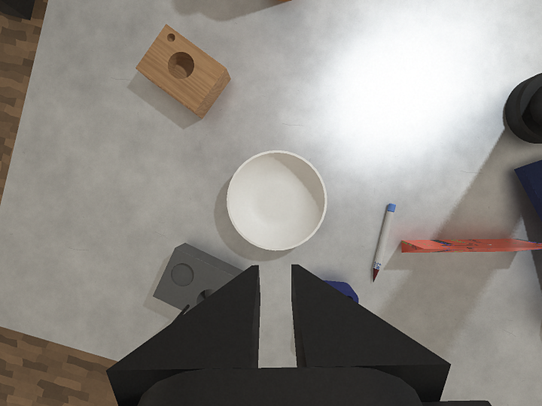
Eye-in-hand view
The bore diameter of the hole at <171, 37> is 1.1 cm.
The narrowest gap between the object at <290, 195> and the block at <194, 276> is 4.7 cm.
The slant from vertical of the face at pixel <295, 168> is 45 degrees.
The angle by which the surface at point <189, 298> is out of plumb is 90 degrees.
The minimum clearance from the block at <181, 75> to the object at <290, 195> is 9.1 cm.
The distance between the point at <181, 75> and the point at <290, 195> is 22.1 cm.
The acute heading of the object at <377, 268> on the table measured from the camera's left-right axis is 77 degrees.
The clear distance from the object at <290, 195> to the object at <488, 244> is 11.7 cm.
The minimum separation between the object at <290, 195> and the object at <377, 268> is 9.1 cm.
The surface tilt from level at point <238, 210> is 52 degrees.
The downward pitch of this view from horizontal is 87 degrees.
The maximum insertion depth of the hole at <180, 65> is 2.1 cm.
